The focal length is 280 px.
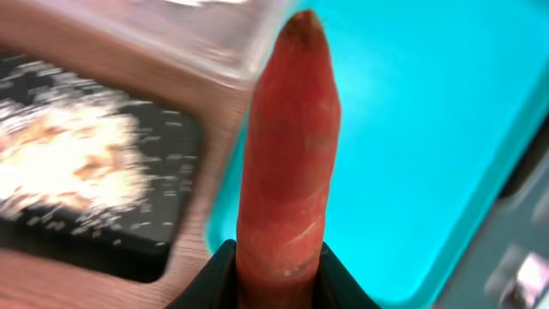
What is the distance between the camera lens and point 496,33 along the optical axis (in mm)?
301

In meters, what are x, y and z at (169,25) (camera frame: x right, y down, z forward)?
(-0.104, -0.127, 0.272)

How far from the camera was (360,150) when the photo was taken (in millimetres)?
315

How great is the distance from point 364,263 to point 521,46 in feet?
0.997

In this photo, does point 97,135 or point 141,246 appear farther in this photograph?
point 141,246

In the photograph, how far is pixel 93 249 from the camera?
0.313m

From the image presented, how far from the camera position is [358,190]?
324 millimetres

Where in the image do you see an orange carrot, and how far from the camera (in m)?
[287, 147], 0.067 m

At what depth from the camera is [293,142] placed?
67 mm

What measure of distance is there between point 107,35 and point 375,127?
11.46 inches

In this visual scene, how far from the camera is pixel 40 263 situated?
312 millimetres

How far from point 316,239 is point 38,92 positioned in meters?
0.327

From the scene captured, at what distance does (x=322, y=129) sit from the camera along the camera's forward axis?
0.222ft

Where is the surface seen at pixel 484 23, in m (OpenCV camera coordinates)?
(0.225, -0.142, 0.298)

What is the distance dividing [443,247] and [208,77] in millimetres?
350

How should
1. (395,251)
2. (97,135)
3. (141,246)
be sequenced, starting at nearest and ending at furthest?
(97,135) → (141,246) → (395,251)

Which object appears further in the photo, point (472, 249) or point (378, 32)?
point (472, 249)

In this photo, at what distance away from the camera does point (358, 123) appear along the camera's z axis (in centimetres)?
30.8
